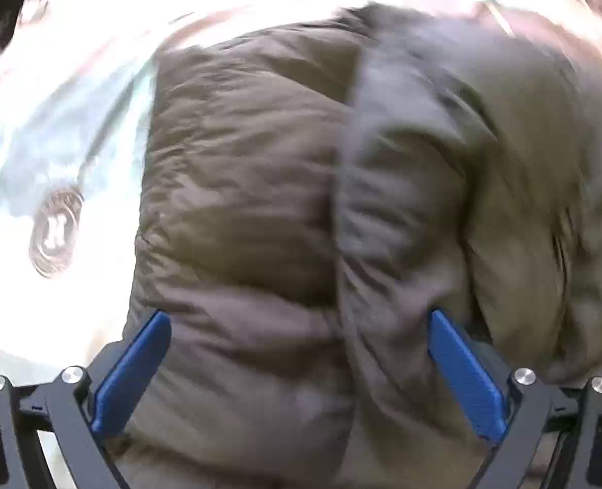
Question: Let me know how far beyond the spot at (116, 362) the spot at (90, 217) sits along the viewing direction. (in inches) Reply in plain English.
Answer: Along the viewing axis, the spot at (90, 217) lies beyond the spot at (116, 362) by 5.7 in.

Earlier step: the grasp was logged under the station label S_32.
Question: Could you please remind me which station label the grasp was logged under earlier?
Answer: S_32

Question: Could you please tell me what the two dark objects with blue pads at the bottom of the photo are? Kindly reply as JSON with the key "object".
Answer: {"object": "gripper fingers"}

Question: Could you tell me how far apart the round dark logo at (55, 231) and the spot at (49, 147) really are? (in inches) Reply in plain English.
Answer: A straight line from the round dark logo at (55, 231) to the spot at (49, 147) would be 3.9 in long.

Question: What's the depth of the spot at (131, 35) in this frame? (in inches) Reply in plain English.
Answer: The distance from the camera to the spot at (131, 35) is 10.1 in.

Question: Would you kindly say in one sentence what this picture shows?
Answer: A gripper with two blue-padded fingers is held over a puffy, dark brownish-grey piece of fabric lying on a pale, brightly lit surface.

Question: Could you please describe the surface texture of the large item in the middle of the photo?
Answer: Puffy, wrinkled and slightly shiny

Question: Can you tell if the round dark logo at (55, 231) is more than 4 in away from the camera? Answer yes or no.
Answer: yes

